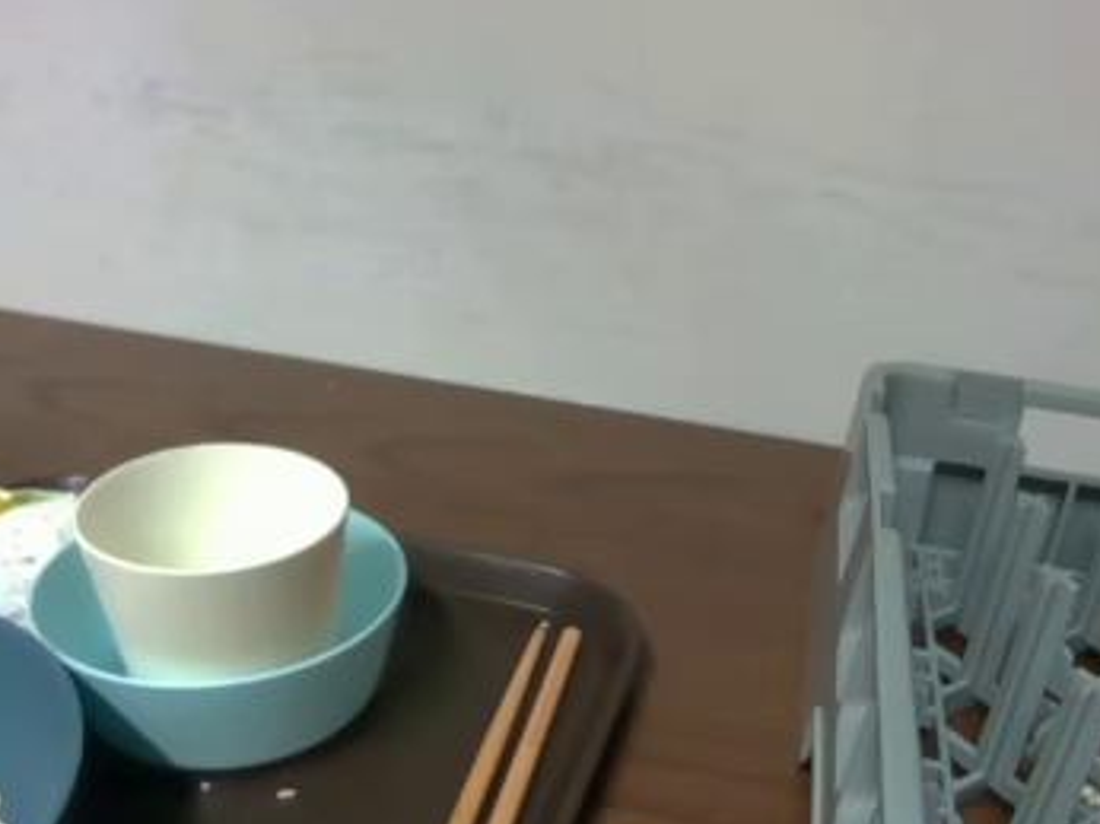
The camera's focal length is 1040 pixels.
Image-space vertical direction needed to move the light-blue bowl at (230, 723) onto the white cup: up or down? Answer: up
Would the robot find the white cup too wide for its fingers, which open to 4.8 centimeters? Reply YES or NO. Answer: YES
